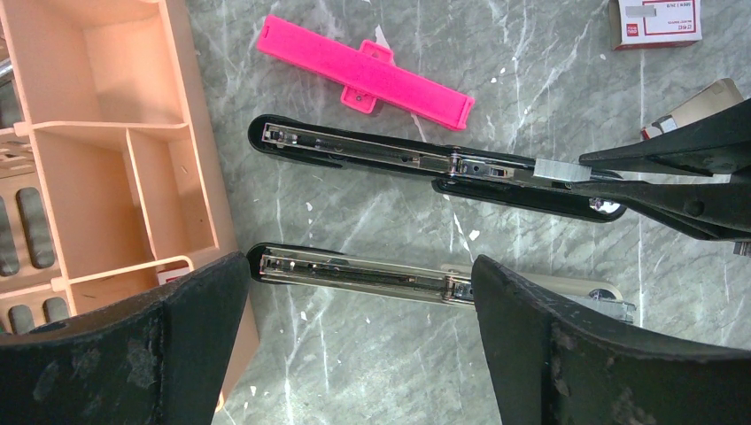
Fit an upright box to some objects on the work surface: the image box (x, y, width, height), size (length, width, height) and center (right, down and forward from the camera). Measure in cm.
pink plastic bar: [257, 15, 218, 115], [15.5, 4.8, 2.4], [-0.5, -10.0, 27.9] cm

